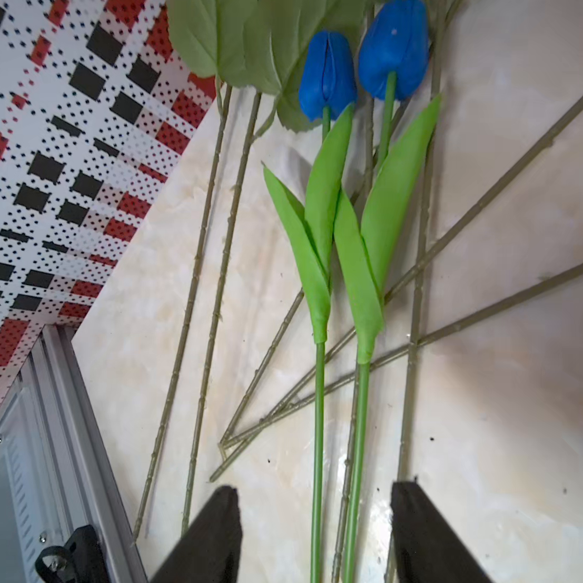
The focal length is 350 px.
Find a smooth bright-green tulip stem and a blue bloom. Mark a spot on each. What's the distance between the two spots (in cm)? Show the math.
Smooth bright-green tulip stem: at (391, 77), depth ≈ 16.9 cm
Blue bloom: at (395, 45), depth ≈ 16.3 cm
Difference in the image plane ≈ 1.0 cm
Depth difference = 16.9 − 16.3 = 0.6 cm
Straight-line distance = √(difference in the image plane² + depth difference²) = √(1.0² + 0.6²) = 1.2 cm
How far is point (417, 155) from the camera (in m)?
0.17
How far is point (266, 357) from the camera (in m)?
0.23
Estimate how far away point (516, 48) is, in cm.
17.4
